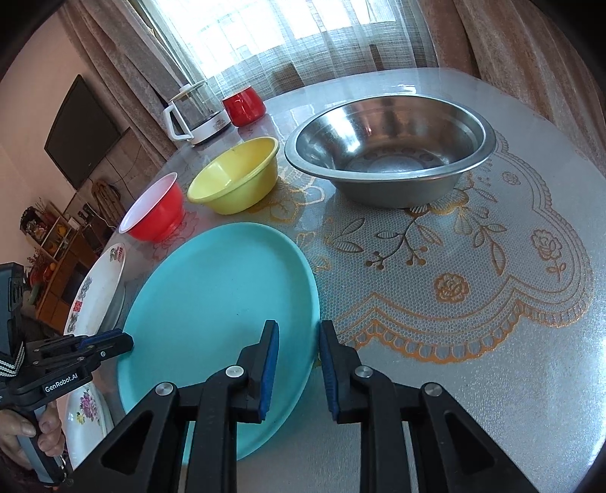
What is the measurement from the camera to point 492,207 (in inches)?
5.20

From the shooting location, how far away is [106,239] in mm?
1643

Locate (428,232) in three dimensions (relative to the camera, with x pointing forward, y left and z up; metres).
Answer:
(0.145, -0.092, 0.023)

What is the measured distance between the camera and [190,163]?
0.473 metres

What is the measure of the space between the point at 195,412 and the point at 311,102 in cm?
54.6

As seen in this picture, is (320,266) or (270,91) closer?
(320,266)

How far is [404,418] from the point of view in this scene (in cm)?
6.2

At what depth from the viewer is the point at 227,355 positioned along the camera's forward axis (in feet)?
0.472

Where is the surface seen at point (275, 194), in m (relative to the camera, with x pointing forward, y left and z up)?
(0.238, 0.024, 0.074)

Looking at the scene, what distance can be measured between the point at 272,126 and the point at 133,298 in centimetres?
38.3

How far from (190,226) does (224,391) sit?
0.255 meters

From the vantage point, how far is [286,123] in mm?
381

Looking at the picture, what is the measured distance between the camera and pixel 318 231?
0.184 metres

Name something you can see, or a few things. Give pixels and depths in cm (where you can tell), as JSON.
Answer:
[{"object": "floral plate", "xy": [85, 410]}, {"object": "yellow bowl", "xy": [235, 178]}, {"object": "teal plate", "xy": [220, 303], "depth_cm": 17.2}, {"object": "white plate", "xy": [99, 288], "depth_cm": 27.6}, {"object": "round table", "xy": [492, 341]}, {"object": "steel bowl", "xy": [390, 152], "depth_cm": 20.5}]

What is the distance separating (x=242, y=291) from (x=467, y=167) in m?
0.171

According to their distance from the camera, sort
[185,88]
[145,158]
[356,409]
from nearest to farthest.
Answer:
[356,409] < [185,88] < [145,158]

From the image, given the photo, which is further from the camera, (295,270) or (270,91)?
(270,91)

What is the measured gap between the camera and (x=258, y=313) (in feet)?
0.507
